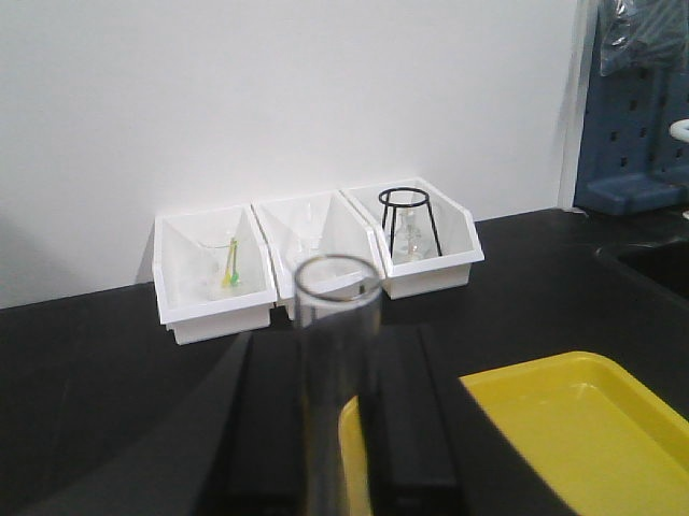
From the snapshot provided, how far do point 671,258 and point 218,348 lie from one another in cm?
73.5

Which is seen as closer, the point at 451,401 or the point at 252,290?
the point at 451,401

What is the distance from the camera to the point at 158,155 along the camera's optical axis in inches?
32.73

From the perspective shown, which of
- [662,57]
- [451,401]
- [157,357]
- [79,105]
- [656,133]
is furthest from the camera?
[656,133]

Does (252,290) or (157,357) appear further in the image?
(252,290)

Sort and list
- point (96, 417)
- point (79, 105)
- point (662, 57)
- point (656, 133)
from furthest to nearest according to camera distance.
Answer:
1. point (656, 133)
2. point (662, 57)
3. point (79, 105)
4. point (96, 417)

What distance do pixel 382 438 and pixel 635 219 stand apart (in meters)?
1.08

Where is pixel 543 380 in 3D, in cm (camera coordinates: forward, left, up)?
(60.7, -24.0, -16.3)

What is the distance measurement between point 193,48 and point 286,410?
78.3 cm

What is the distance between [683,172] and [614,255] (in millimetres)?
345

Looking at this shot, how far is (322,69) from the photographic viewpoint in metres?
0.85

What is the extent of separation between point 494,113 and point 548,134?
131mm

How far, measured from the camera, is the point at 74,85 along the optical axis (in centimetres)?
76.1

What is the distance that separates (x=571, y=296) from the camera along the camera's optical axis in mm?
790

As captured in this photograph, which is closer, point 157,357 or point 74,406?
point 74,406

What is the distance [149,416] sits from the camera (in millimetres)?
617

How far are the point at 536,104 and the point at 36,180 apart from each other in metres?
0.85

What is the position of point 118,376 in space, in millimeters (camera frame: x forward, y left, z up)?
(685, 271, -180)

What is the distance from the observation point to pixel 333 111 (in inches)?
34.75

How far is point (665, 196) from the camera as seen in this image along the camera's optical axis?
1.01 meters

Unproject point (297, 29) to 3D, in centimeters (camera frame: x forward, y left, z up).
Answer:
(81.6, 5.1, 31.6)

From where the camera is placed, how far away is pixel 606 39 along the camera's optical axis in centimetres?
89.4

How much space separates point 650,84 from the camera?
1004 mm
